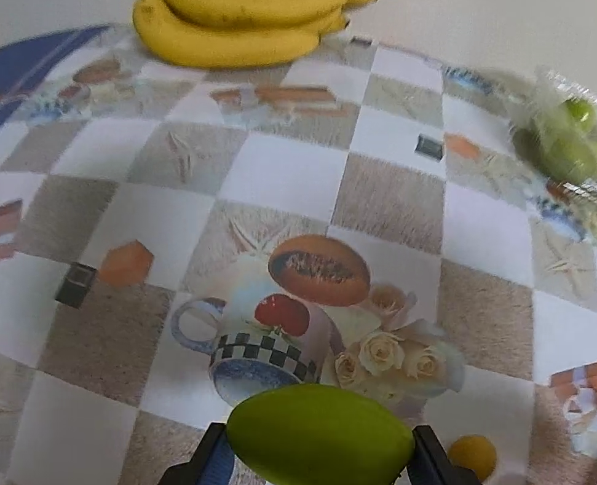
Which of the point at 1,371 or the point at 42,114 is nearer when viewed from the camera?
the point at 1,371

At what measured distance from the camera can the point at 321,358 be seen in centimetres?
17.2

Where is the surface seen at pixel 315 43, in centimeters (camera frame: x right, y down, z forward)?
(1.2, -17.7, 29.9)

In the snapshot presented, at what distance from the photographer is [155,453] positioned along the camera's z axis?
0.467 feet

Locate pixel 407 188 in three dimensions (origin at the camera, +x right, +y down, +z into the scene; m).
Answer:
(0.069, -0.037, 0.236)

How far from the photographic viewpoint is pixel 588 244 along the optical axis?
0.233 meters

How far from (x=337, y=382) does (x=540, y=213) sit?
201 mm

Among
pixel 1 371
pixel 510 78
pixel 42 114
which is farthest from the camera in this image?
pixel 510 78

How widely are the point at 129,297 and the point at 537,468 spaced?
9.36 inches

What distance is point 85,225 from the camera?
0.206 m

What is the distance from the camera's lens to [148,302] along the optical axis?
7.15 inches

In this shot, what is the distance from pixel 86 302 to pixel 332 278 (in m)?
0.133

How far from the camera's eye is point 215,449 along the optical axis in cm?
8.7

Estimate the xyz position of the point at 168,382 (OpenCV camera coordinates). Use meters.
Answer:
(-0.062, 0.063, 0.161)

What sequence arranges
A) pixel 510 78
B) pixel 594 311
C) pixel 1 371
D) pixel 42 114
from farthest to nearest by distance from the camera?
1. pixel 510 78
2. pixel 42 114
3. pixel 594 311
4. pixel 1 371

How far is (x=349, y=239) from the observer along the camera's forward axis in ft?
0.690

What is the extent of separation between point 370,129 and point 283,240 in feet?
0.388

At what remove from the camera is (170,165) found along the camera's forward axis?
0.764 feet

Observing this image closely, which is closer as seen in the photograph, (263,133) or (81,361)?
(81,361)

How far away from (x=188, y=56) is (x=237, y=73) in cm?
4.6

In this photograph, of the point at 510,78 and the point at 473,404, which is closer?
the point at 473,404

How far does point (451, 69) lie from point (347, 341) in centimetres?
31.8

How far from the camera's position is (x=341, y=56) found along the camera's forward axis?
1.082 feet
